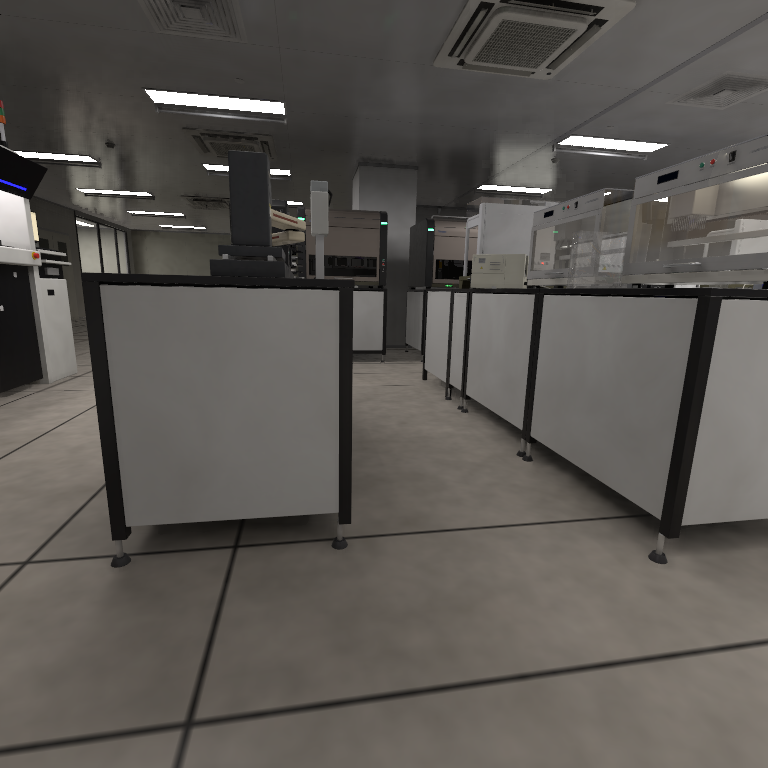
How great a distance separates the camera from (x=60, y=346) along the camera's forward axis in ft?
12.532

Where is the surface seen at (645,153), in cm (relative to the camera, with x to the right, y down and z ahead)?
(309.4, -272.7, 517.5)

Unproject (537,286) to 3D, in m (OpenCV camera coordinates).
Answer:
(1.003, -0.637, 2.859)

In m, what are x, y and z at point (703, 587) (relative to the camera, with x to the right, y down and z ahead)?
(0.928, 0.591, 1.270)

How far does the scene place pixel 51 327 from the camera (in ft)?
12.100

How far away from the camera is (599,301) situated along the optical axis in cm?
165.6

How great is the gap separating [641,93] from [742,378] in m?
3.604

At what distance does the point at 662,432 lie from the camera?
137.2cm

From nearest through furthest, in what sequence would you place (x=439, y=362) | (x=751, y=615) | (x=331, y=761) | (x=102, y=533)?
(x=331, y=761), (x=751, y=615), (x=102, y=533), (x=439, y=362)

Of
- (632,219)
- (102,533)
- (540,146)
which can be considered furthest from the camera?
(540,146)

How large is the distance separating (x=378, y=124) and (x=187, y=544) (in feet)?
14.713

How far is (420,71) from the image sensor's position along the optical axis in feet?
11.177

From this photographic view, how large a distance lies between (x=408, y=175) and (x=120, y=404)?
5688mm

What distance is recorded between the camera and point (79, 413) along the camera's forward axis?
9.298 feet

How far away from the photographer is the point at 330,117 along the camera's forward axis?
4358 mm

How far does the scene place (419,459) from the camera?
2190 millimetres

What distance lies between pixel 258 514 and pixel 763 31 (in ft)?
13.557

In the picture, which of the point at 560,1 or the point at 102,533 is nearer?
the point at 102,533

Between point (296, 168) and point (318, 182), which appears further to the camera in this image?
point (296, 168)

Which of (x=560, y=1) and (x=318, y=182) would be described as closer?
(x=318, y=182)

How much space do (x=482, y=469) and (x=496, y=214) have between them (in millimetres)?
2158

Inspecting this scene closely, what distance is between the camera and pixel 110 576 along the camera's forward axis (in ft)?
4.127

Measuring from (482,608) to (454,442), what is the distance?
4.334 ft
